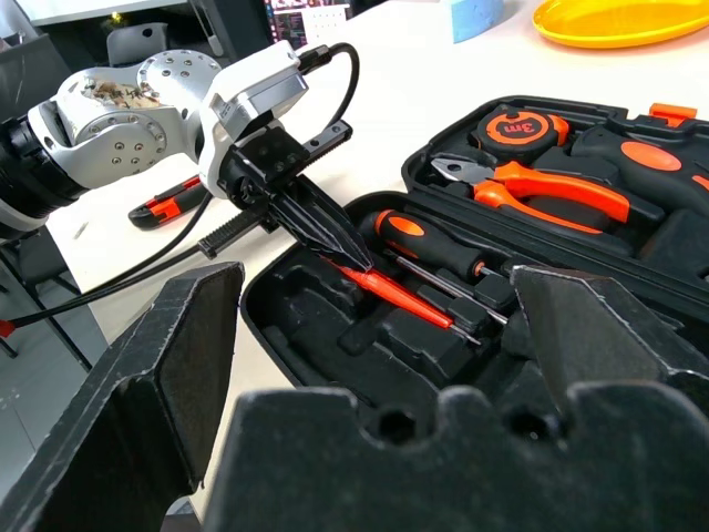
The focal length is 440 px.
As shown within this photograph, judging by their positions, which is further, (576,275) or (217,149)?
(217,149)

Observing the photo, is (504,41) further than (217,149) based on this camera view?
Yes

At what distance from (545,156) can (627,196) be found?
0.06 meters

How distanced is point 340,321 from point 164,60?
202mm

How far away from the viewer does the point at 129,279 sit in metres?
0.36

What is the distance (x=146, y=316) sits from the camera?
0.07 meters

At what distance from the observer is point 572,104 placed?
32.0cm

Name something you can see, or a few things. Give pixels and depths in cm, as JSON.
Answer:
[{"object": "slim red tester", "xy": [403, 297], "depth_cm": 24.5}]

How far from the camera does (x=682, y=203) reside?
0.763ft

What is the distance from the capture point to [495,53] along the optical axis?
1.609ft

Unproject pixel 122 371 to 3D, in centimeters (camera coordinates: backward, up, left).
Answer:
(-5.9, -1.5, 3.1)

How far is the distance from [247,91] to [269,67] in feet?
0.06

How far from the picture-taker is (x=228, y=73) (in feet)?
0.72

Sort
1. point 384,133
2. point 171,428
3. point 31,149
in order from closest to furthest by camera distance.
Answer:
1. point 171,428
2. point 31,149
3. point 384,133

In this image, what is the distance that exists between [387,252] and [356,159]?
0.497ft

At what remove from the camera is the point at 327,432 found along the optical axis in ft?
0.16

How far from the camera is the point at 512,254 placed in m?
0.24

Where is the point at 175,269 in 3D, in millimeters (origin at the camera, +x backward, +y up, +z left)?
(-350, -5, 138)
